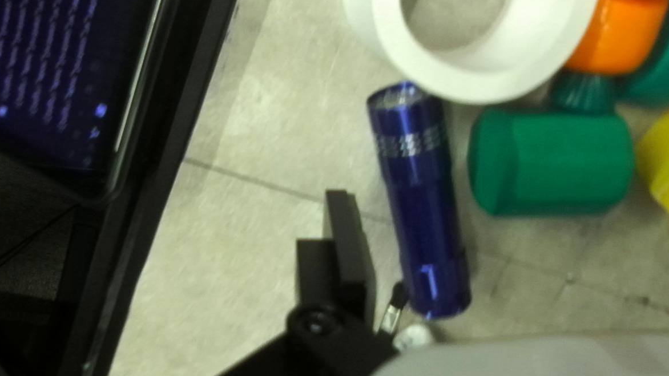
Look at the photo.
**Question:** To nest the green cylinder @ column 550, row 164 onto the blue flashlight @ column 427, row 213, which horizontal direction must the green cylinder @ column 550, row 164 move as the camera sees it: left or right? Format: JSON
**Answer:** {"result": "left"}

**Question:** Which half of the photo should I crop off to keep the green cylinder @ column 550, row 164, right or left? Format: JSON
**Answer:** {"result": "left"}

